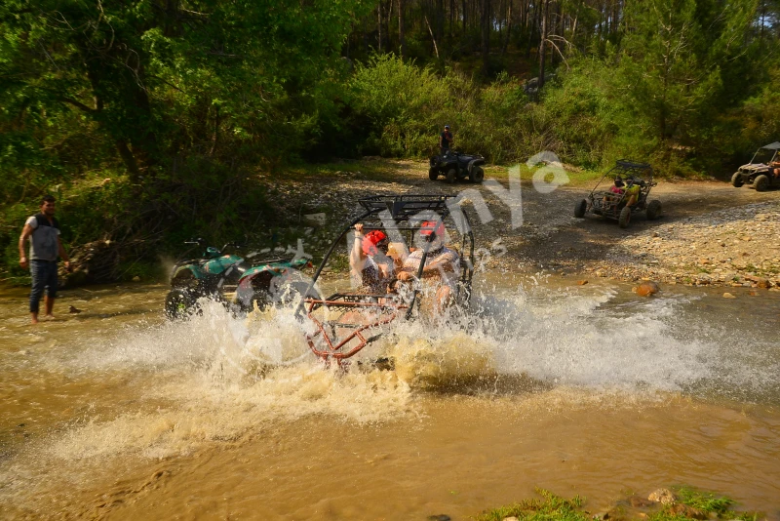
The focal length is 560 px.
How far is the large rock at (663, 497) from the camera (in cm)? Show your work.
Edges: (647, 497), (675, 497)
Actual size ~ 19.9 cm
Apparent size = 675 - 647 = 28 px
Depth = focal length * actual size / apparent size = 560 * 19.9 / 28 = 398.0 cm
